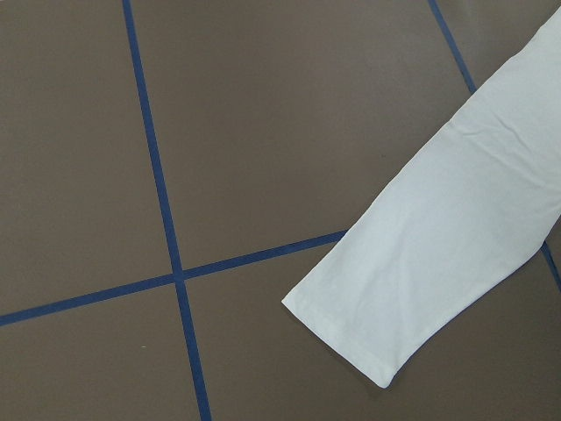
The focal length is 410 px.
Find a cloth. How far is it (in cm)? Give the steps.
Position in the image: (472, 206)
Opposite edges: (417, 154), (527, 259)
Apparent size = sqrt((527 - 417)^2 + (259 - 154)^2) = 152 px
Physical size ≈ 16.8 cm
Depth = focal length * physical size / apparent size = 410 * 16.8 / 152 = 45.3 cm
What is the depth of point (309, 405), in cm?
39.4
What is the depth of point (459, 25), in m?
0.54
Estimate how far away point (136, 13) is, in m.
0.51
